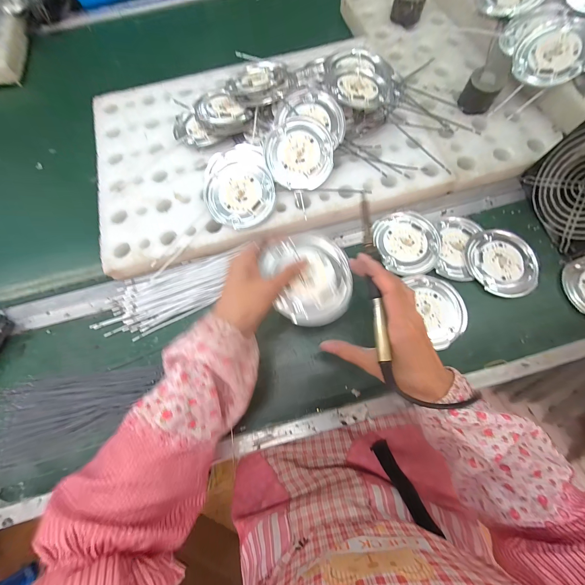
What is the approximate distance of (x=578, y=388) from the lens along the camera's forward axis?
0.60 meters

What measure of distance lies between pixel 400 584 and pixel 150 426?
232 mm

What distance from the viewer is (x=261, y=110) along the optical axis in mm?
419

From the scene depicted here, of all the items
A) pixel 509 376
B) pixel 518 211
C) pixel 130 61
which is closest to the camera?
pixel 509 376

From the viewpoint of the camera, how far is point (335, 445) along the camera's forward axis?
40.7 centimetres

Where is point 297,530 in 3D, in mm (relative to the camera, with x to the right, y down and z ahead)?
(6, 317, 334)

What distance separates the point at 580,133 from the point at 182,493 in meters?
0.62

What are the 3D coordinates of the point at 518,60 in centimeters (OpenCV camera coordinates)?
(37.4, -38.4, 41.5)

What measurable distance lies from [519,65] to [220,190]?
0.53 meters

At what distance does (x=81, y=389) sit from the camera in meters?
0.34

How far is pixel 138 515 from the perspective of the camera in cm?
20.4

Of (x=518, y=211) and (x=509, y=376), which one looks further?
(x=518, y=211)

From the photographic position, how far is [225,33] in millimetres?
660

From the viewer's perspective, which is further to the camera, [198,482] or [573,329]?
[573,329]

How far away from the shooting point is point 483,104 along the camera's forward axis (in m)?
0.42

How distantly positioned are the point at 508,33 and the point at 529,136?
191mm

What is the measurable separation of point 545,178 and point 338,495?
1.816 feet

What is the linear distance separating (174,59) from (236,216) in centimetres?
59.4

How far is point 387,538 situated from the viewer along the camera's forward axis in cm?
25.1

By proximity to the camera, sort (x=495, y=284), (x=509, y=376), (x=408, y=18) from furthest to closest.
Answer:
(x=408, y=18)
(x=495, y=284)
(x=509, y=376)

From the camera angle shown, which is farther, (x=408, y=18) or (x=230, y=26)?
(x=230, y=26)

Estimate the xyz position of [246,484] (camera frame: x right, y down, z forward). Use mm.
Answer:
(-83, 341, 447)

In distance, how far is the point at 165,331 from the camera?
1.194 ft
